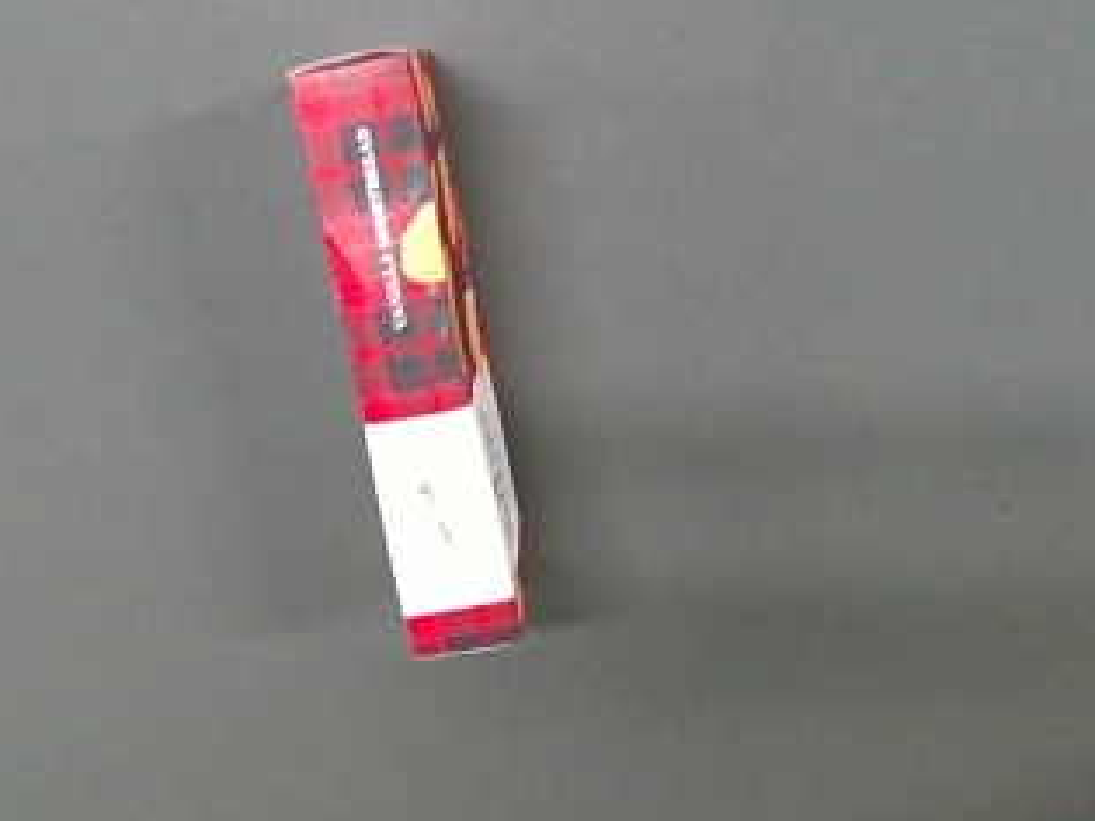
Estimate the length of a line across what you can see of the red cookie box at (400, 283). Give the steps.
Real span ≈ 21.3 cm
Edges: (355, 56), (474, 650)
Apparent span = sqrt((474 - 355)^2 + (650 - 56)^2) = 606 px
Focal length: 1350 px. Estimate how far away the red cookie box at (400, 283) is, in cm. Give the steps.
Distance from the camera = focal length * real span / apparent span = 1350 * 21.3 / 606 = 47.5 cm
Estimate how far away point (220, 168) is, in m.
0.551
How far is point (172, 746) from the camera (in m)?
0.625
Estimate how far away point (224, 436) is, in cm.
58.3
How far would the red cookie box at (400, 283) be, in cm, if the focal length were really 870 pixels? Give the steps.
Distance from the camera = focal length * real span / apparent span = 870 * 21.3 / 606 = 30.6 cm
